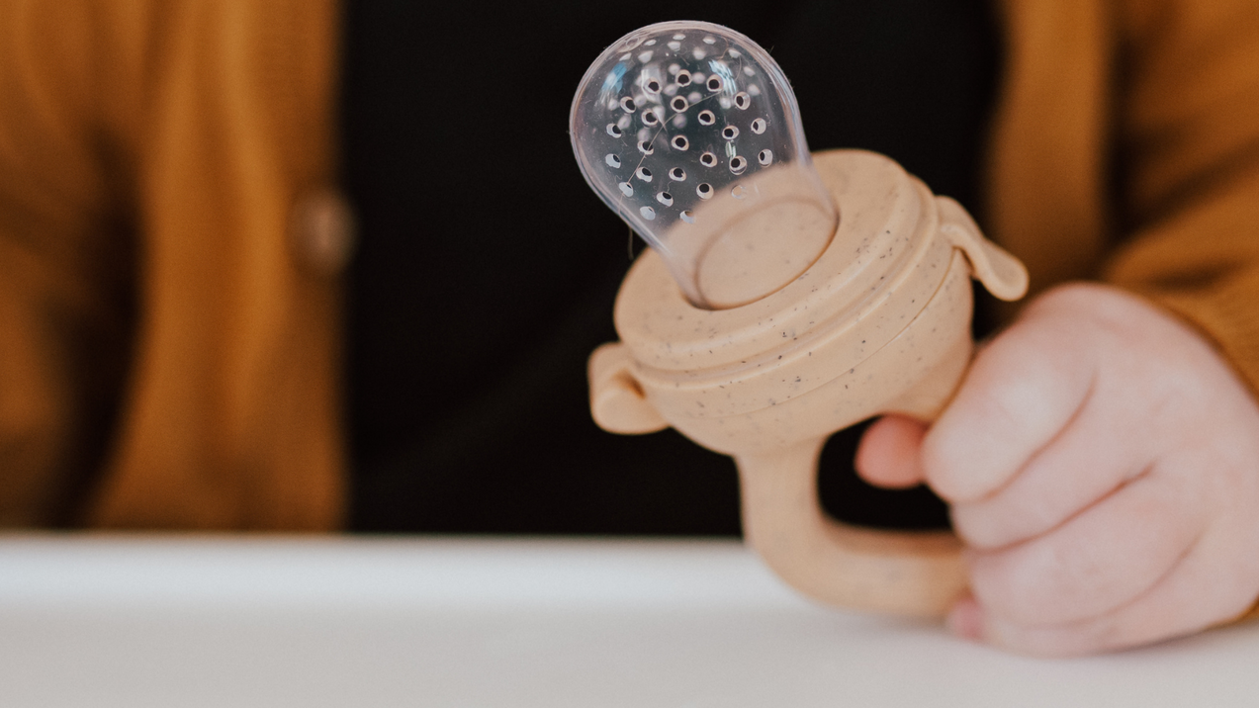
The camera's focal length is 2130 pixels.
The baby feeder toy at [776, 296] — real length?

3.5 in

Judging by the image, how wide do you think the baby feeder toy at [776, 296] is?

2.2 in

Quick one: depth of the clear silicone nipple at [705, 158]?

11.4 in

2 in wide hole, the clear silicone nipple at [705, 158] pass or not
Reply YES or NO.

YES

